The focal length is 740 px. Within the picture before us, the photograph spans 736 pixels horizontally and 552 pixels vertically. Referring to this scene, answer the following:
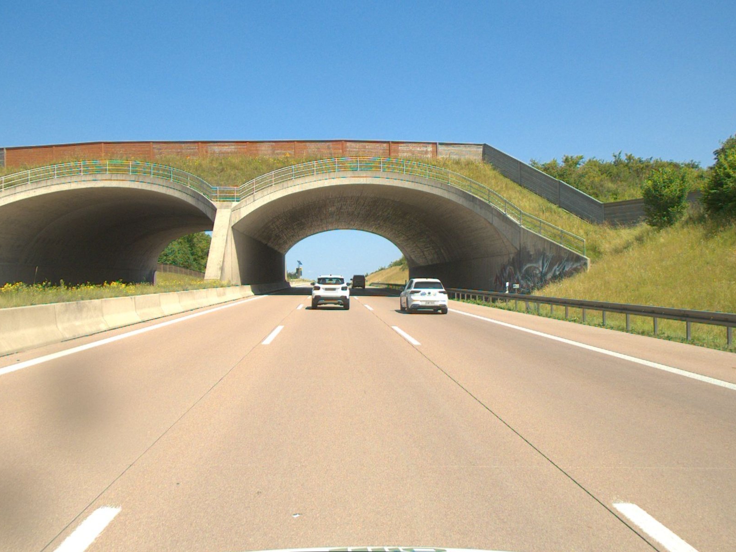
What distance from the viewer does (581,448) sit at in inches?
270

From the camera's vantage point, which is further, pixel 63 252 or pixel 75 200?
pixel 63 252

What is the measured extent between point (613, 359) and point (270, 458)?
388 inches

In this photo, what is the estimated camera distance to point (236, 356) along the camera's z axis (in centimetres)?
1415

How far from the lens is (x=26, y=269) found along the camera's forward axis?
67.8m

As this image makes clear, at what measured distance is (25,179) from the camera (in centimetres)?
5740

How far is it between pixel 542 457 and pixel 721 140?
46.5 m

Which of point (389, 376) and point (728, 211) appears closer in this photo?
point (389, 376)

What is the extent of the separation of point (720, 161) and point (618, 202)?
12101 millimetres

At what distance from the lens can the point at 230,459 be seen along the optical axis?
6.29 metres

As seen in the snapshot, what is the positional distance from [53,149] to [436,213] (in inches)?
1300

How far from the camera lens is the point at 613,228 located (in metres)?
52.5

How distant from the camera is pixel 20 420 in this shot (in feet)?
25.8

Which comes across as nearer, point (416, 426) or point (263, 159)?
point (416, 426)

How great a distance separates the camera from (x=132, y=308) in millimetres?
23201

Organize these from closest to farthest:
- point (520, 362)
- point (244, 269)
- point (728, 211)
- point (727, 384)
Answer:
point (727, 384) < point (520, 362) < point (728, 211) < point (244, 269)

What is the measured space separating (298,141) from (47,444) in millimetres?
57035

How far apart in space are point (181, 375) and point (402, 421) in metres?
4.72

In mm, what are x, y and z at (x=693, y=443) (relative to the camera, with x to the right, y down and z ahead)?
(3086, 1514, 7136)

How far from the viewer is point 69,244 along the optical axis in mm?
75465

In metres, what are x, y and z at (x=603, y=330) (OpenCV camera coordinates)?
(7.14, 1.56, 22.70)

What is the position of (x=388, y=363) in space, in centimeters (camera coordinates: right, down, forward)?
(36, 149, 1332)

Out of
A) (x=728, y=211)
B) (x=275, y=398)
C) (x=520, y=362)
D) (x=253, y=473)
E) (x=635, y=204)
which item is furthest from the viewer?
(x=635, y=204)
